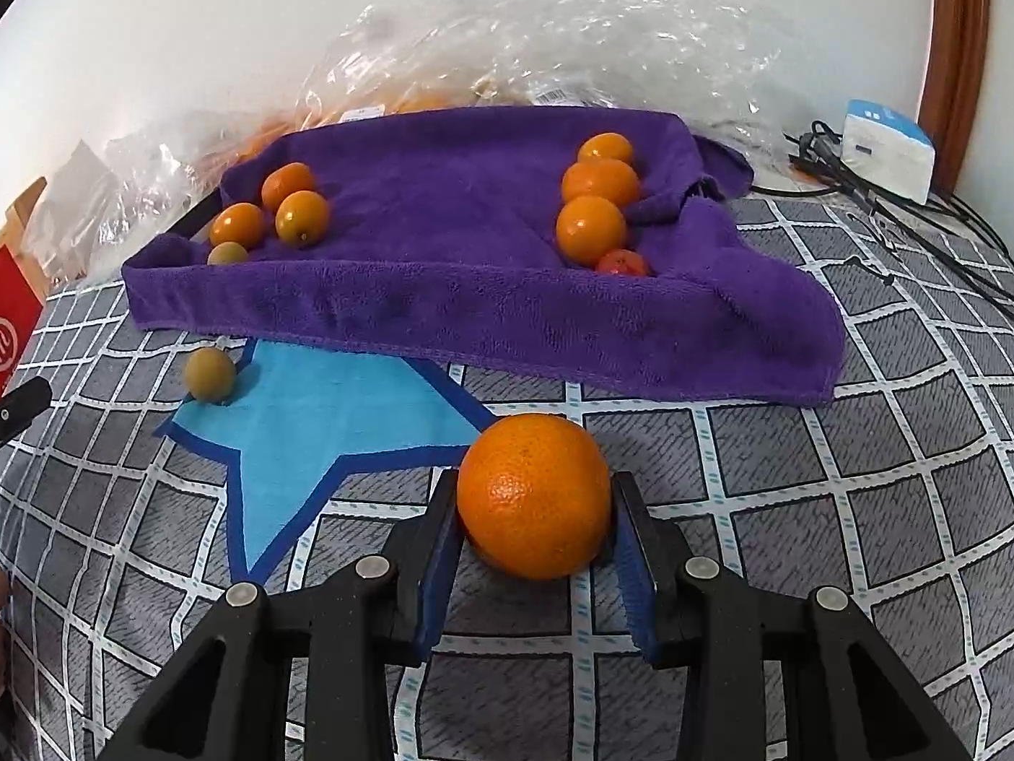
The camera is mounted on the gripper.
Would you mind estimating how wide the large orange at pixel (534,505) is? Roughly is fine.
about 0.04 m
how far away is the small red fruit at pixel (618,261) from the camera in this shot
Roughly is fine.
about 0.17 m
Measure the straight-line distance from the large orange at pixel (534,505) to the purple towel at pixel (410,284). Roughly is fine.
about 0.09 m
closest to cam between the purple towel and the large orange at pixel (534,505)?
the large orange
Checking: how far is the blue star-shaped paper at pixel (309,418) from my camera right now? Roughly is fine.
about 0.15 m
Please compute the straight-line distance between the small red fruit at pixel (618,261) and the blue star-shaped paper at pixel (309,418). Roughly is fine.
about 0.13 m
